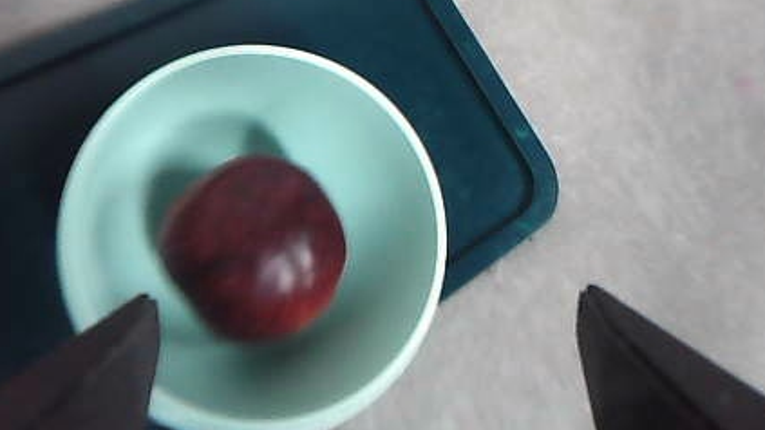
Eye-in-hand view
Horizontally in the photo, is the path from the bowl at (395,152) to the plum to the right or to the left? left
Which way, up or down in the image, would the bowl at (395,152) have to slide to end up at the plum? down
